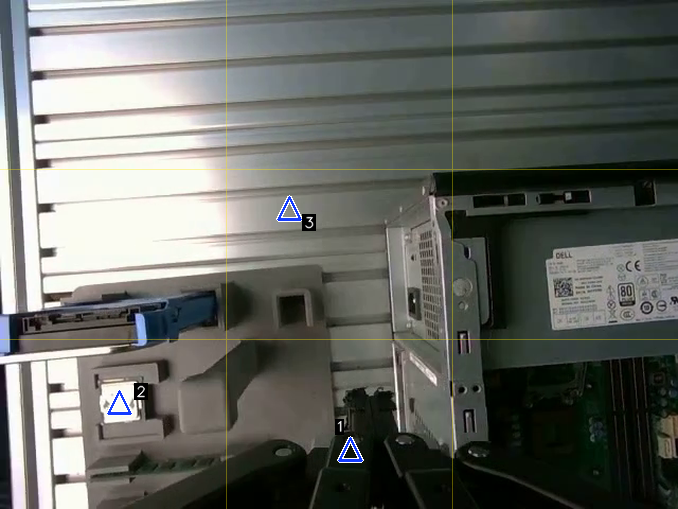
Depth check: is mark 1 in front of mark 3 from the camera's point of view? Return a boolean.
True
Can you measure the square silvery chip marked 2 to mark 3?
~8.5 inches
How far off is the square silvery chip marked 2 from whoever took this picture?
~13.6 inches
